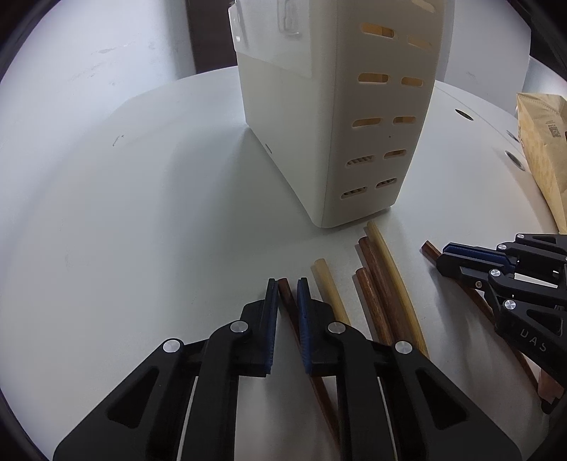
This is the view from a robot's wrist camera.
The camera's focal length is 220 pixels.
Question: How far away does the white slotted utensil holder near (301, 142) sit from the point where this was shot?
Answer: 12.2 cm

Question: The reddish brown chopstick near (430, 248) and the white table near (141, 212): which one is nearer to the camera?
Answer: The reddish brown chopstick

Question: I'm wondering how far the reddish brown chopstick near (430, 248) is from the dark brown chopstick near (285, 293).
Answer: 11.3 cm

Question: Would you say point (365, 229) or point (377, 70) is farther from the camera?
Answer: Point (365, 229)

